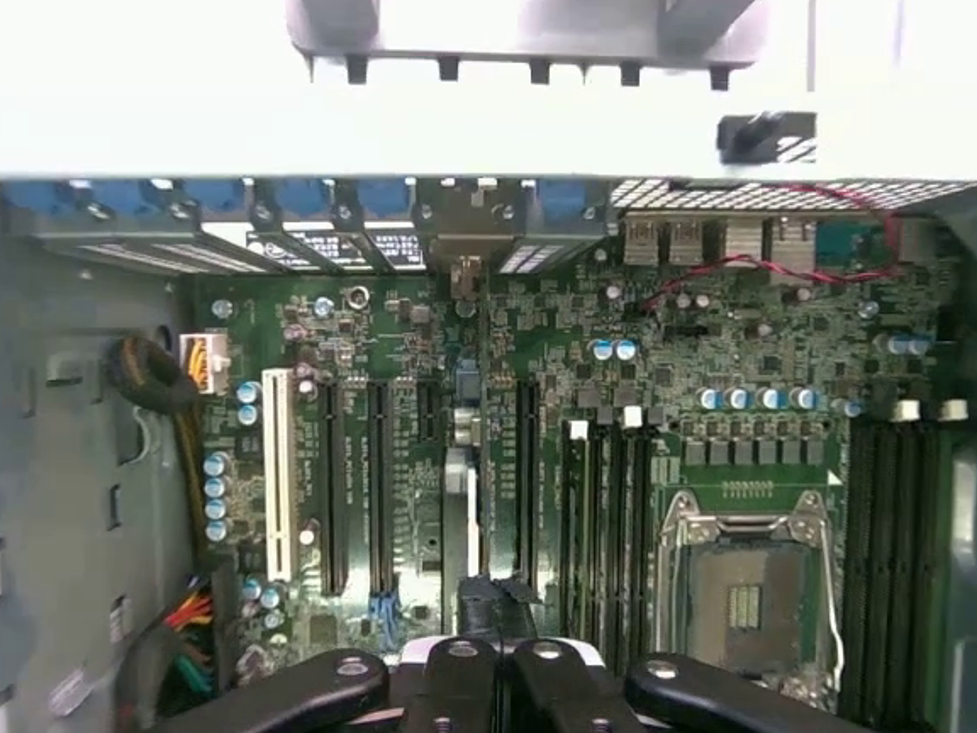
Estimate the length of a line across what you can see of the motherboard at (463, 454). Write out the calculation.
True span: about 27.7 cm
Endpoints: (206, 442), (856, 474)
Apparent span = sqrt((856 - 206)^2 + (474 - 442)^2) = 651 px
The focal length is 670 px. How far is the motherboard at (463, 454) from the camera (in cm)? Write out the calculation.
Distance from the camera = focal length * true span / apparent span = 670 * 27.7 / 651 = 28.5 cm
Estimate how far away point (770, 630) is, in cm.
28.8
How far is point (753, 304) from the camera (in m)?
0.279
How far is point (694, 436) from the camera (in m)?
0.283
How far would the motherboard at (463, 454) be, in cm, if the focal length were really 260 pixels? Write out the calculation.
Distance from the camera = focal length * true span / apparent span = 260 * 27.7 / 651 = 11.1 cm
